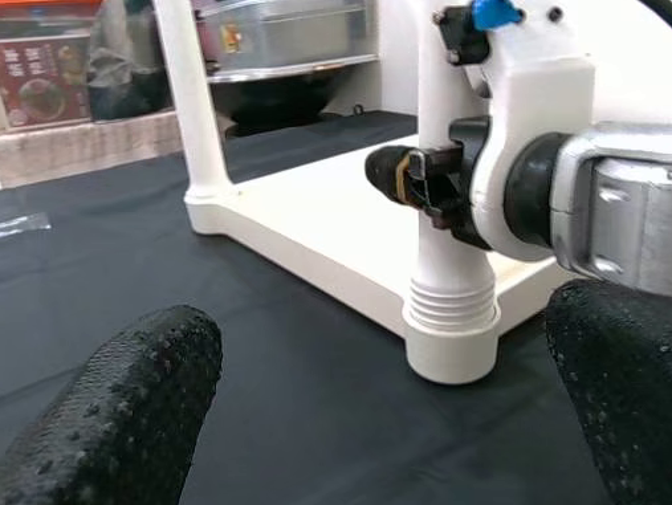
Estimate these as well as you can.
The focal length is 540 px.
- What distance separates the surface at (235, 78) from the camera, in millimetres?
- 989mm
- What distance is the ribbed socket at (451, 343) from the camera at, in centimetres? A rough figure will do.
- 27cm
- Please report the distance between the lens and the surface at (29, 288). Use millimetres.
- 453mm
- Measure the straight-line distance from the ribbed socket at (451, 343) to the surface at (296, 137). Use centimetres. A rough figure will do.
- 64cm
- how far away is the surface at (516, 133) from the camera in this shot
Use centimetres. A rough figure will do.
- 20cm
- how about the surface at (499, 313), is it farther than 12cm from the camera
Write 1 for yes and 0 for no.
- 1
